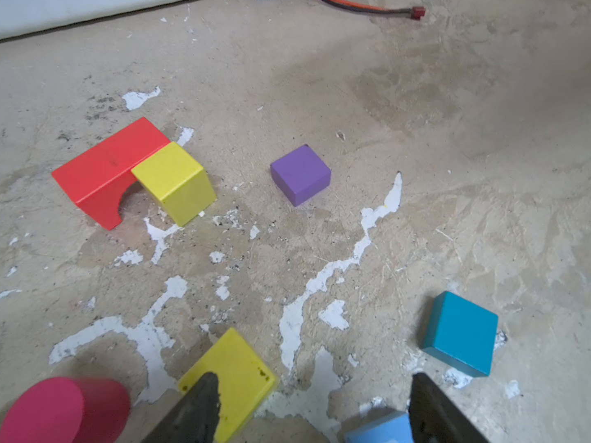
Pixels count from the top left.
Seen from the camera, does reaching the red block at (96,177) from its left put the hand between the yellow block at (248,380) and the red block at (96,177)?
no

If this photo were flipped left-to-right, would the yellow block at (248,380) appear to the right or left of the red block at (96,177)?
left

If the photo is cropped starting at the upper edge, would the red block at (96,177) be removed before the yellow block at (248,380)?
yes

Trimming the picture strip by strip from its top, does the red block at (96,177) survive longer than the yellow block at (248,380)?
no

